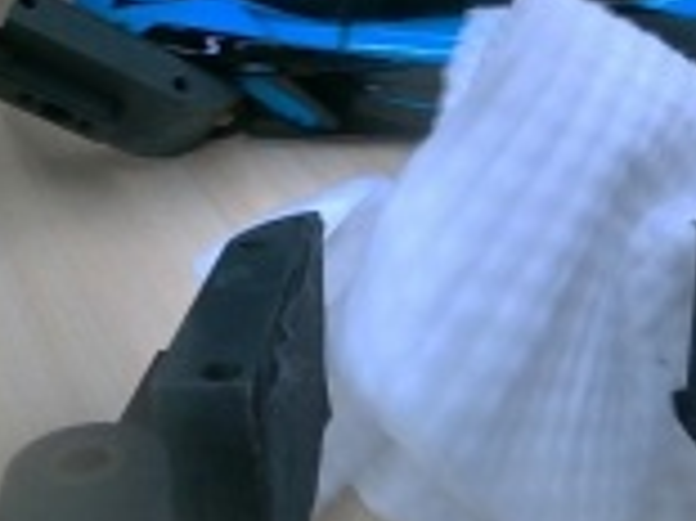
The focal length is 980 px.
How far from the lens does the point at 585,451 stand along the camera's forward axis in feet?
0.35

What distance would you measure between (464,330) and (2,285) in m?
0.11

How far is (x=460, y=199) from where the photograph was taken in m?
0.10

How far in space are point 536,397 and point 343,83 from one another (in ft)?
0.27

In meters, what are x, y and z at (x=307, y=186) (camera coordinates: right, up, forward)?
(-0.007, 0.014, 0.178)

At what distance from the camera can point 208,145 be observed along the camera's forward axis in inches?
7.37

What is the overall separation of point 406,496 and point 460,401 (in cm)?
4.0

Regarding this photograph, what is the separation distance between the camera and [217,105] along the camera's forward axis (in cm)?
16.9

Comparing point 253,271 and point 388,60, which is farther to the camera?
point 388,60

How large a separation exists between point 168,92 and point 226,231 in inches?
1.08

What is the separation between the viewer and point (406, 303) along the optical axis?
3.99 inches

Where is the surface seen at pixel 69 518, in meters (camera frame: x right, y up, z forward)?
(-0.017, -0.016, 0.063)

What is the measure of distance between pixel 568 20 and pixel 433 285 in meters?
0.03

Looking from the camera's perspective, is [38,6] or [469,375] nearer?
[469,375]

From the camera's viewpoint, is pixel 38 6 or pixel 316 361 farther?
pixel 38 6

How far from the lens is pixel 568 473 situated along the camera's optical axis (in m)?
0.11

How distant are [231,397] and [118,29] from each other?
0.11 m

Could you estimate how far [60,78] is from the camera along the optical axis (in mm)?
165

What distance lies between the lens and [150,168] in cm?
18.7

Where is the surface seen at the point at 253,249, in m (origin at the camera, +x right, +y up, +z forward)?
(-0.009, 0.001, 0.094)

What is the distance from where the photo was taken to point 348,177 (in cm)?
17.7
